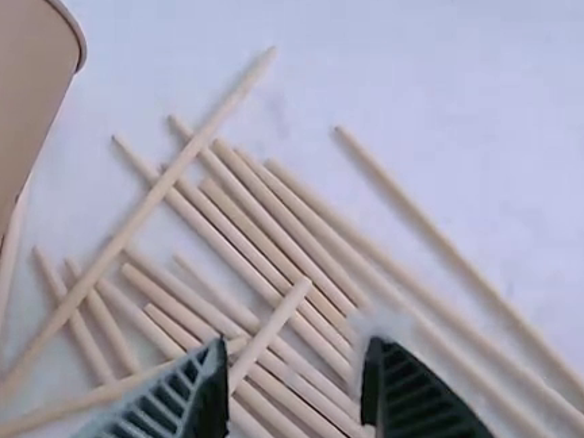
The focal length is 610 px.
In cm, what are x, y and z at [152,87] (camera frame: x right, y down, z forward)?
(-5.2, -4.9, 22.7)

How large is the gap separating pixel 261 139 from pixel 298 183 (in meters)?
0.022

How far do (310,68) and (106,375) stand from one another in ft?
0.451

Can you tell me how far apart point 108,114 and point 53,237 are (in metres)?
0.050

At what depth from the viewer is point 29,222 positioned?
7.93 inches

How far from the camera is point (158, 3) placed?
239 millimetres

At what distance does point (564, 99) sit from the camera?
258 millimetres

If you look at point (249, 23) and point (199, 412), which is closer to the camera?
point (199, 412)

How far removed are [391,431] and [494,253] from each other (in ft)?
0.473

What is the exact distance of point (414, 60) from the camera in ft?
0.827

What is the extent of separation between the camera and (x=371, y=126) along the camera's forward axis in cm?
23.9

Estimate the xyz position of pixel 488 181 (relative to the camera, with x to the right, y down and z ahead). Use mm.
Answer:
(74, -14, 240)

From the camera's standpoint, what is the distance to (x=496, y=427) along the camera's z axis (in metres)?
0.208

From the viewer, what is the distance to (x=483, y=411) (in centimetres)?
20.9

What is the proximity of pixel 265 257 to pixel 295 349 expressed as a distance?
3.3cm

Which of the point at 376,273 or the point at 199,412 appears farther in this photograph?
the point at 376,273

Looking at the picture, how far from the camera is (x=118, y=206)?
0.687 feet

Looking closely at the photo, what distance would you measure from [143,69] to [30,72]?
0.066m

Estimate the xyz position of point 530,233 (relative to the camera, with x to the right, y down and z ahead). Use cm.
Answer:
(8.9, 0.5, 23.7)

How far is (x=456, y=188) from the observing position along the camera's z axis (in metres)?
0.237
